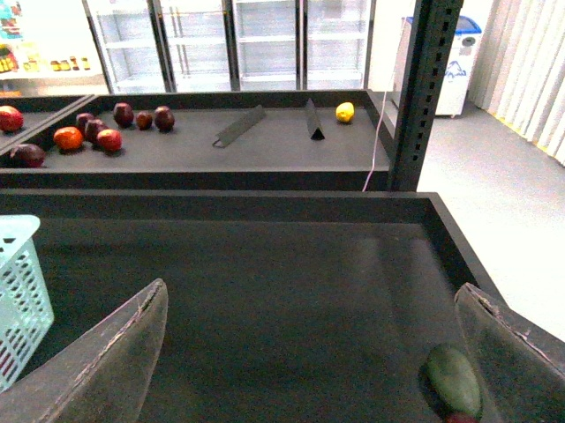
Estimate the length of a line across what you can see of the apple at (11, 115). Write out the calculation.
True span ≈ 9.6 cm
Endpoints: (11, 107), (11, 131)
Span in pixels = 131 - 107 = 24 px
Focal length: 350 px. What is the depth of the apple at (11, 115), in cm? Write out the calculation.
Distance from the camera = focal length * true span / span in pixels = 350 * 9.6 / 24 = 140.0 cm
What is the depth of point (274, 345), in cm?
53.4
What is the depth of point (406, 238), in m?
0.751
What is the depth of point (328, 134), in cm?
122.7
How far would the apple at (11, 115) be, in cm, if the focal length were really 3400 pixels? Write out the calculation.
Distance from the camera = focal length * true span / span in pixels = 3400 * 9.6 / 24 = 1360.0 cm
